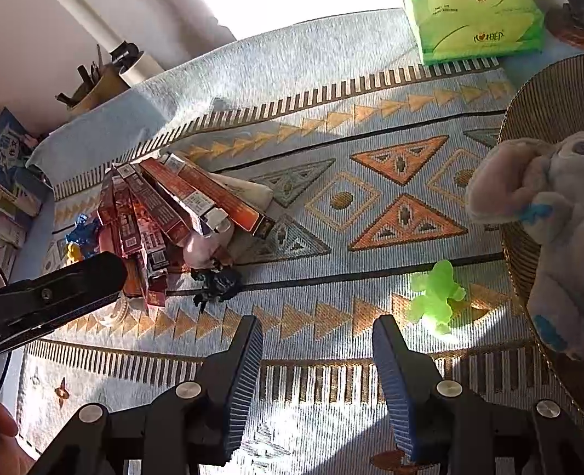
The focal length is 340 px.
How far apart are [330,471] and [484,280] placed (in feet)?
0.531

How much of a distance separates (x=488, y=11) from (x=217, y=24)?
0.327m

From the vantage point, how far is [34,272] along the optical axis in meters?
0.488

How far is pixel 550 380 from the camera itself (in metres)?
0.147

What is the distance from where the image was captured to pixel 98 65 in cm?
40.2

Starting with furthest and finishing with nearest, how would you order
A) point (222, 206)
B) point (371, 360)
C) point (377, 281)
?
point (222, 206)
point (377, 281)
point (371, 360)

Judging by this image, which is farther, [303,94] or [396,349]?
[303,94]

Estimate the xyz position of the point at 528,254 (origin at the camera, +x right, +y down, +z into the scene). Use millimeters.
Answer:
(108, 8, 128)

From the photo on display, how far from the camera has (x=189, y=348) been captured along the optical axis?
0.271 meters

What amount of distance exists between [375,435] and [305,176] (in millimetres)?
215

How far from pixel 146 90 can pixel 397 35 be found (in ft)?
1.029

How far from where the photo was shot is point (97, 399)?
29.6 cm

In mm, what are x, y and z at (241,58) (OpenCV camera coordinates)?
(-64, -215, 366)

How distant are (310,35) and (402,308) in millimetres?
317

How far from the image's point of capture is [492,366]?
0.554ft

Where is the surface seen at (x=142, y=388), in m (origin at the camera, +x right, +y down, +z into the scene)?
(-0.142, 0.140, 0.274)

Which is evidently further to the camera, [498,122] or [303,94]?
[303,94]

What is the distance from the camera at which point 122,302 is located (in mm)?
321

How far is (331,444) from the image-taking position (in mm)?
191

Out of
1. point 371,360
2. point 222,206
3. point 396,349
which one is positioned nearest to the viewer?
point 396,349

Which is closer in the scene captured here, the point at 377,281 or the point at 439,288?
the point at 439,288

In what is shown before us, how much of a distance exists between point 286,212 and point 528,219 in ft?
0.647

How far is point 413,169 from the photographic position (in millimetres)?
252
